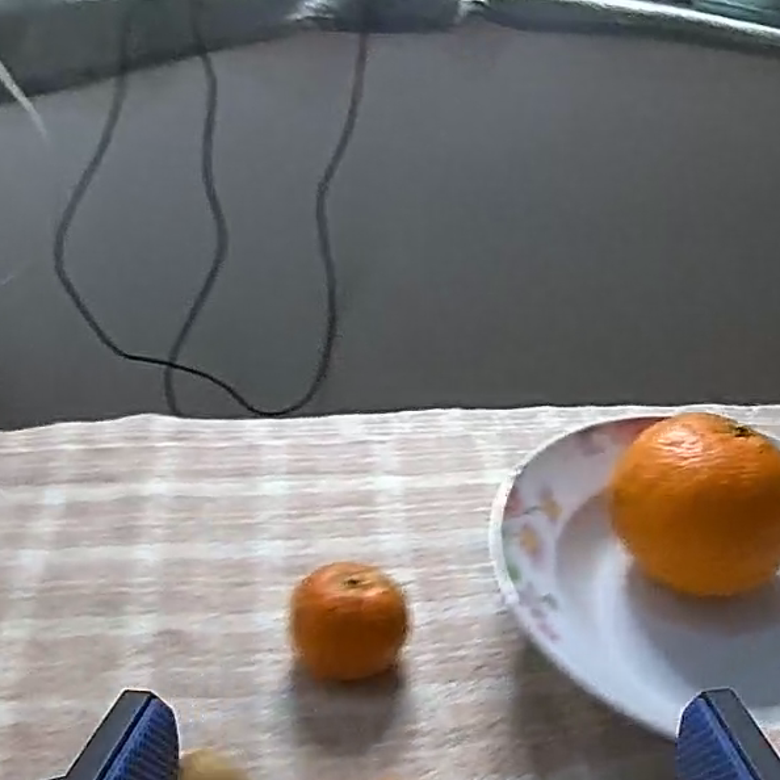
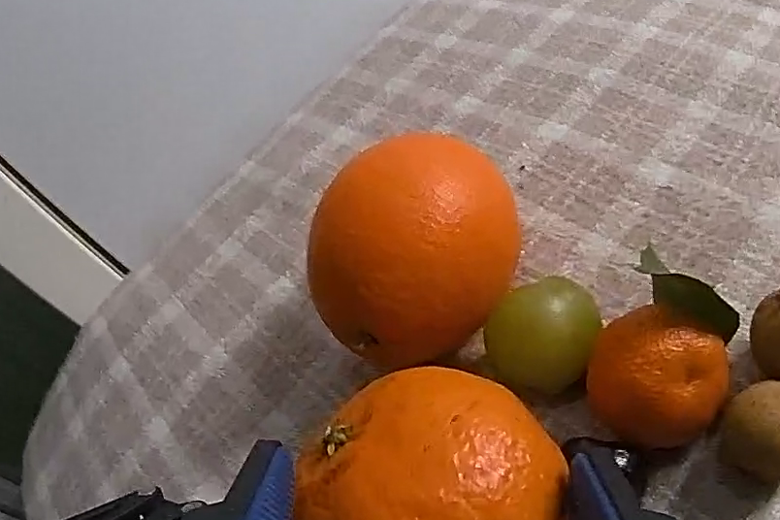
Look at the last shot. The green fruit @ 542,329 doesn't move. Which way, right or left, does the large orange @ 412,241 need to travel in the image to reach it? right
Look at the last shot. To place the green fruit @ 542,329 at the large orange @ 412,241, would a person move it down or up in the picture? up
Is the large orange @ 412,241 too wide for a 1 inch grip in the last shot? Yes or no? yes
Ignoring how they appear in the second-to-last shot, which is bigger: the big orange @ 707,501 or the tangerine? the big orange
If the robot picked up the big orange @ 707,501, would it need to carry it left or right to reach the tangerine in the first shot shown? left
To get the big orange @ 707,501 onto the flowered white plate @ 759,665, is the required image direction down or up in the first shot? down
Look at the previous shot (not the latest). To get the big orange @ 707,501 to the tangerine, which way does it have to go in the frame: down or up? down
